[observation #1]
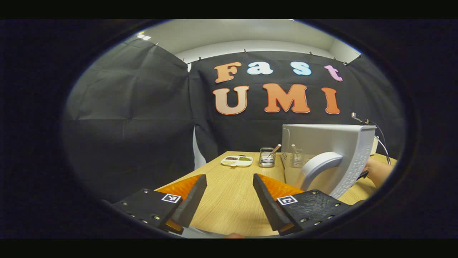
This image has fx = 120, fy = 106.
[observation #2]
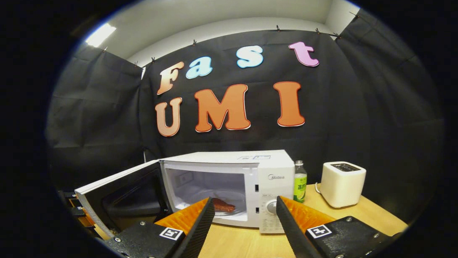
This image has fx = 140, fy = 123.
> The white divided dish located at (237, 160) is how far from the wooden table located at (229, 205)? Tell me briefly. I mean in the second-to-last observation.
Roughly 396 mm.
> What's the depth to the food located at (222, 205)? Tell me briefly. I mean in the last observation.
Estimated at 382 mm.
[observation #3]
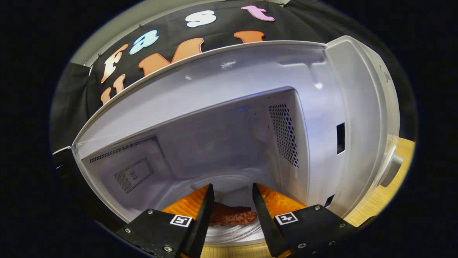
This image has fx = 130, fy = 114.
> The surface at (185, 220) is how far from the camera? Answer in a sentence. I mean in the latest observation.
Its depth is about 60 mm.
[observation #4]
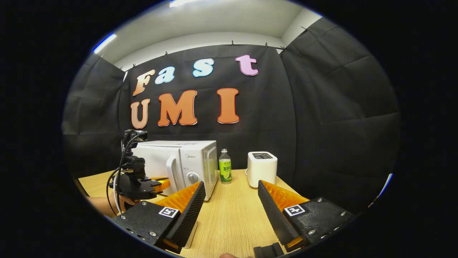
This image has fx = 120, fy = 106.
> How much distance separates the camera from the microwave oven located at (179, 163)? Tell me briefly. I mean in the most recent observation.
Around 334 mm.
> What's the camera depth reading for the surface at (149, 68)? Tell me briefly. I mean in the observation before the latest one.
Around 425 mm.
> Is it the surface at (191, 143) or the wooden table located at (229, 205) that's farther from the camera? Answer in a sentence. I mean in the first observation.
The surface at (191, 143) is further.
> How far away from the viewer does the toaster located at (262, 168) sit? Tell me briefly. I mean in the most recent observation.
436 mm from the camera.
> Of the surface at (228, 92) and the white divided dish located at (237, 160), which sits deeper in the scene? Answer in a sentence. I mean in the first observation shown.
The surface at (228, 92), it's more distant.
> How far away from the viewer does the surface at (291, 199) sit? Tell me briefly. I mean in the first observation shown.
67 mm from the camera.
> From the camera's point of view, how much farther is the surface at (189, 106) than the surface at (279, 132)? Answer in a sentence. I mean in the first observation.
The surface at (189, 106) is 215 mm farther back.
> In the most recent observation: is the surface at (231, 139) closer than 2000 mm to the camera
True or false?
true
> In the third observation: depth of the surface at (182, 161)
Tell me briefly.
Approximately 258 mm.
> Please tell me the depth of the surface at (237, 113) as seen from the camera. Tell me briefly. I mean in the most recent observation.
About 776 mm from the camera.
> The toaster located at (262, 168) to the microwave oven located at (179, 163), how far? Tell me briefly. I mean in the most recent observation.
323 mm
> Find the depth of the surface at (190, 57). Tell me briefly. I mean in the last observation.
810 mm from the camera.
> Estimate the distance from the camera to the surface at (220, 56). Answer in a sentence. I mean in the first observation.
I'd estimate 1033 mm.
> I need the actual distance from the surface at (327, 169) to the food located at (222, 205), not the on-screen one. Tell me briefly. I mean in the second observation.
Estimated: 424 mm.
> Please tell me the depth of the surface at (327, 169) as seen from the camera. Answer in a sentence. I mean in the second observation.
That's 394 mm.
